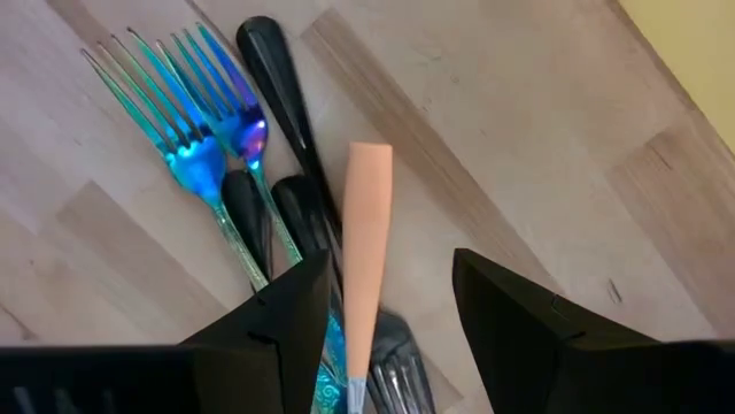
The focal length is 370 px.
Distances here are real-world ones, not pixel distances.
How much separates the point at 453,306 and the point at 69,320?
0.20 meters

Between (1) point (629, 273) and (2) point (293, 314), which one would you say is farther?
(1) point (629, 273)

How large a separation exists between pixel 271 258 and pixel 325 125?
6.8cm

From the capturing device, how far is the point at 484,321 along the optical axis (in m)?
0.09

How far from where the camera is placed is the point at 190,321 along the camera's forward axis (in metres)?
0.19

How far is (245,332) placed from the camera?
0.199 feet

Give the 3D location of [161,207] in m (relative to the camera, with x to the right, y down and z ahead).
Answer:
(-0.097, 0.001, 0.175)

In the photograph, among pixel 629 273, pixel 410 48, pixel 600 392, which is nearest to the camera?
pixel 600 392

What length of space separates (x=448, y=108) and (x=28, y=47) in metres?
0.18

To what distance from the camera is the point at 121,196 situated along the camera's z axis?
0.572 ft

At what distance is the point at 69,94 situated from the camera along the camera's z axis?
162 millimetres

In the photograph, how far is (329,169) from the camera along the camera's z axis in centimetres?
16.8

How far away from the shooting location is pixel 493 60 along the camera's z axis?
6.07 inches

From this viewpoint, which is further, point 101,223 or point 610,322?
point 101,223

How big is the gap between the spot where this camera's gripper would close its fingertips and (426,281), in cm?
7.7

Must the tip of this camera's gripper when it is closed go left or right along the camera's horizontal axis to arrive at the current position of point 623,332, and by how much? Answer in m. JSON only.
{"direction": "right", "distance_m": 0.033}

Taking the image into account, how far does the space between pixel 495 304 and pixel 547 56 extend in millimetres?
119

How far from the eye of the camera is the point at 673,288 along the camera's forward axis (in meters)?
0.18

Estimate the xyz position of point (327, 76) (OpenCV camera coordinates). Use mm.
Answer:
(-16, -55, 158)

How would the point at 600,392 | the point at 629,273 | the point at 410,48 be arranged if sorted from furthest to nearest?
the point at 629,273
the point at 410,48
the point at 600,392

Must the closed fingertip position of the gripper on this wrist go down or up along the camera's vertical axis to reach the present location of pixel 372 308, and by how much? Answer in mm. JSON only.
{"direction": "down", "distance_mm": 28}

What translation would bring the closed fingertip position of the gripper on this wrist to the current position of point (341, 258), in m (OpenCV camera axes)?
(-0.022, 0.006, 0.067)

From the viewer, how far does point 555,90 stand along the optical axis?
15.7 centimetres

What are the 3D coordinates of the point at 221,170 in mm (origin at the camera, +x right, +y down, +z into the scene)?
(-65, -16, 166)

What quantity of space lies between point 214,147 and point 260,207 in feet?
0.11

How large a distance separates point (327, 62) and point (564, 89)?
0.10 m
